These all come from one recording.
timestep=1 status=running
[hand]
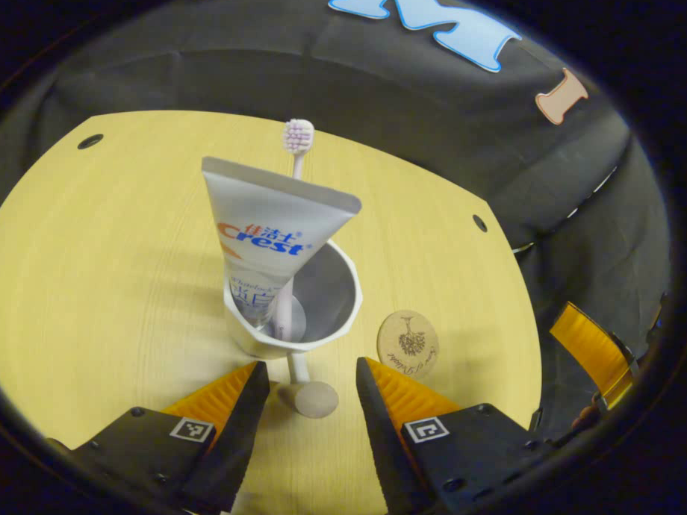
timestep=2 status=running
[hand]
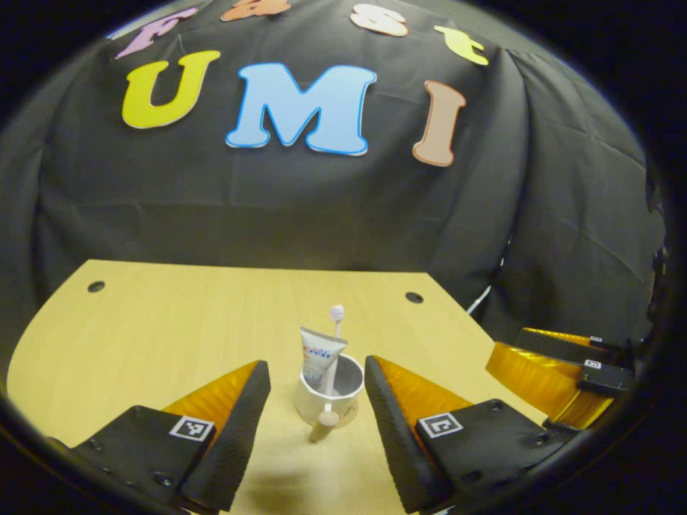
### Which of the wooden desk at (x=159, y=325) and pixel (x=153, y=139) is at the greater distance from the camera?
Pixel (x=153, y=139)

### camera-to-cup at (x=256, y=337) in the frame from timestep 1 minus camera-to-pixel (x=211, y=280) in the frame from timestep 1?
Approx. -95 mm

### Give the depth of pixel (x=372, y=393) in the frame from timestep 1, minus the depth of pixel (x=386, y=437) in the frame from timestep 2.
27 mm

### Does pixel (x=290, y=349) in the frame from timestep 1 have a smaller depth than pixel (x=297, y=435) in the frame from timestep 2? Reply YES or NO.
YES

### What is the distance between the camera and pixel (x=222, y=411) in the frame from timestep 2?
Approx. 69 mm

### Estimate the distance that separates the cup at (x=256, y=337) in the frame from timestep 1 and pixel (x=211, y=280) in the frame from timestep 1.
Approx. 129 mm

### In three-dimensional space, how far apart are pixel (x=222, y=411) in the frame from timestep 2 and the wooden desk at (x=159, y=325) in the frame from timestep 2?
Approx. 341 mm

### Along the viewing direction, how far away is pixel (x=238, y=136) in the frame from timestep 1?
Approx. 358 mm

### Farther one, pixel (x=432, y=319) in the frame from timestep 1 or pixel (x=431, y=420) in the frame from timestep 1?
Pixel (x=432, y=319) in the frame from timestep 1

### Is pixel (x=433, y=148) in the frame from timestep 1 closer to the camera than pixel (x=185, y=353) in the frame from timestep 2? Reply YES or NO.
NO

